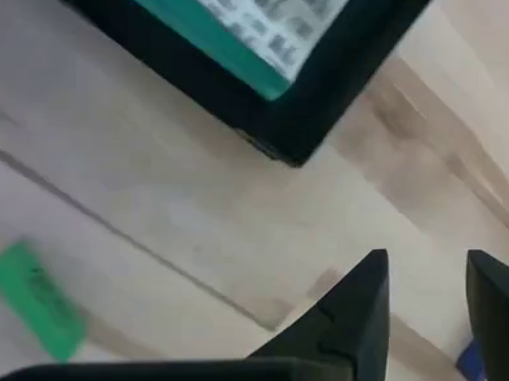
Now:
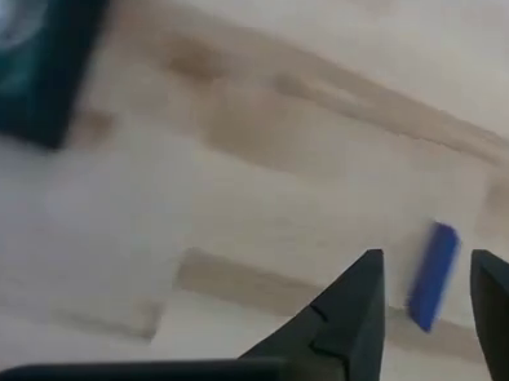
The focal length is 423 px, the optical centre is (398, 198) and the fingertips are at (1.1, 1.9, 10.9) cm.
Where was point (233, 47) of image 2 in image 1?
[429, 115]
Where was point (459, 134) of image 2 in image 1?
out of view
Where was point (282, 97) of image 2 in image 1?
[447, 172]
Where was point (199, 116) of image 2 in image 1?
[386, 166]
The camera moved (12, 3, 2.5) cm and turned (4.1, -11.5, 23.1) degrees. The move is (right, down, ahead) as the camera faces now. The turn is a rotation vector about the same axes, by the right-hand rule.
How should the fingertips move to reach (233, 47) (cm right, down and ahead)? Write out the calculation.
Match in image 1: (429, 115)
Lens distortion: small
Corrected for the turn = (429, 115) rotated by (-4.1, 11.5, -23.1) degrees = (483, 121)
Parallax in x = 483 - 233 = 250 px
Pixels from centre = 483 - 398 = 85 px
Depth = (focal length * move right - pixels from centre * move ahead) / parallax = (423 * 12 - 85 * 2.5) / 250 = (5076 - 212.5) / 250 = 4863.5 / 250 = 19.5 cm
Right of the camera = (x - centre x) * depth / focal length = (233 - 398) * 19.5 / 423 = -7.6 cm
Down from the camera = (y - centre y) * depth / focal length = (47 - 198) * 19.5 / 423 = -7.0 cm
From the fingertips = (right, down, depth) - fingertips = (-7.6, -7.0, 19.5) - (1.1, 1.9, 10.9) = (-8.7, -8.9, 8.6) cm
Would the fingertips close on that exact spot? no
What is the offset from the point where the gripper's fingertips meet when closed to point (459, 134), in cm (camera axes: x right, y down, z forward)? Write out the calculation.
Match in image 1: out of view, so can't triangulate
Depth by eye: about 21.6 cm
Right of the camera = (x - centre x) * depth / focal length = (459 - 398) * 21.6 / 423 = 3.1 cm
Down from the camera = (y - centre y) * depth / focal length = (134 - 198) * 21.6 / 423 = -3.3 cm
From the fingertips = (right, down, depth) - fingertips = (3.1, -3.3, 21.6) - (1.1, 1.9, 10.9) = (2.0, -5.2, 10.7) cm
Would the fingertips close on that exact spot? no
